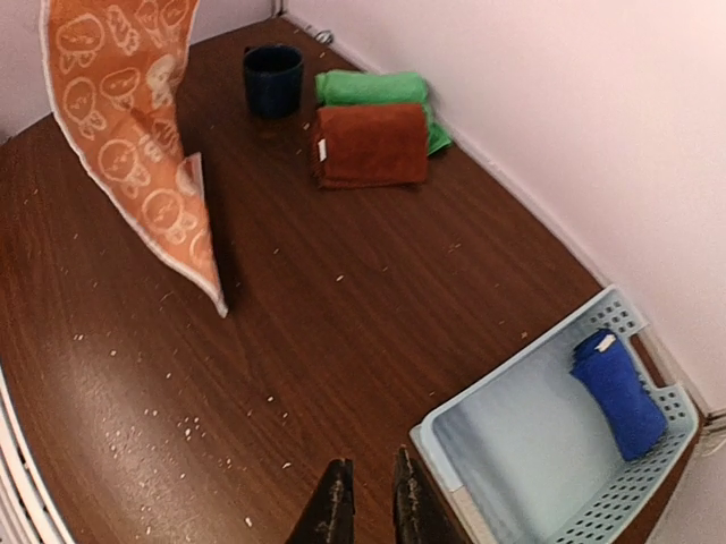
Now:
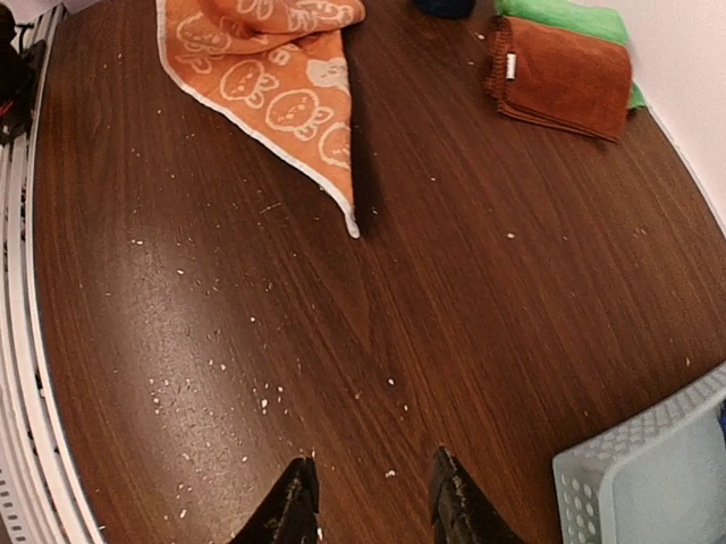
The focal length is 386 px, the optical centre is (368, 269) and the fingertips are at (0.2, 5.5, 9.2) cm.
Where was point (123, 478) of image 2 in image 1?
[99, 514]
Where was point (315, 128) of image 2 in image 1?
[186, 235]
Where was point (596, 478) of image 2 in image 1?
[424, 428]
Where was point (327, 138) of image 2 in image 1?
[195, 243]
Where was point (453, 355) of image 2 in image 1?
[311, 372]
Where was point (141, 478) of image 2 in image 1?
[113, 510]
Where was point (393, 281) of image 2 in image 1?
[258, 330]
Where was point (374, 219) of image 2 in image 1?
[238, 289]
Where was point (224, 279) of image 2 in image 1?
[144, 351]
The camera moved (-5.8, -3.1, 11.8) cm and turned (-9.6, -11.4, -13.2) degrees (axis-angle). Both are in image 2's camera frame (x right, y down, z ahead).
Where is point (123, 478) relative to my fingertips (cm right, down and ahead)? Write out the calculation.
Match in image 1: (99, 514)
Lens distortion: too large to triangulate
Depth by eye ≈ 22.6 cm
Right of the camera ≈ -19.1 cm
Down from the camera ≈ 16.3 cm
From the fingertips = (right, down, depth) - fingertips = (-19.1, 16.3, 22.6) - (0.2, 5.5, 9.2) = (-19.3, 10.8, 13.4) cm
If I closed now, would that point be between the fingertips? no
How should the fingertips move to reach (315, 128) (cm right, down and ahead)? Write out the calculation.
Match in image 1: (186, 235)
Lens distortion: too large to triangulate
Depth by eye ≈ 29.4 cm
Right of the camera ≈ -4.2 cm
Down from the camera ≈ -11.4 cm
From the fingertips = (right, down, depth) - fingertips = (-4.2, -11.4, 29.4) - (0.2, 5.5, 9.2) = (-4.4, -16.9, 20.2) cm
If I closed now, would that point be between the fingertips? no
